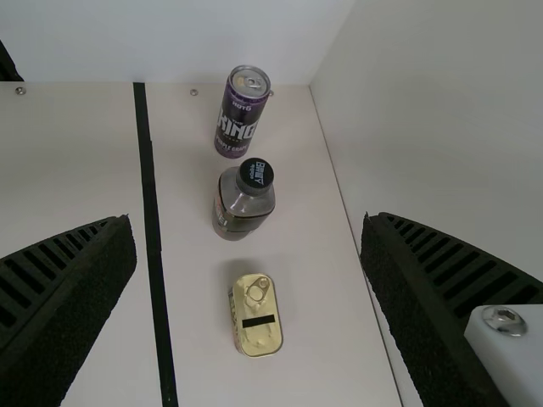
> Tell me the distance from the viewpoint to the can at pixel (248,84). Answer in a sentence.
The can at pixel (248,84) lies at roughly 42.2 cm from the camera.
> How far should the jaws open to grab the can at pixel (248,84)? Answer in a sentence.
To grasp the can at pixel (248,84), the gripper must open about 5.2 cm.
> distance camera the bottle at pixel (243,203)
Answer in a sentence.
From the look of it, the bottle at pixel (243,203) is 38.0 cm from the camera.
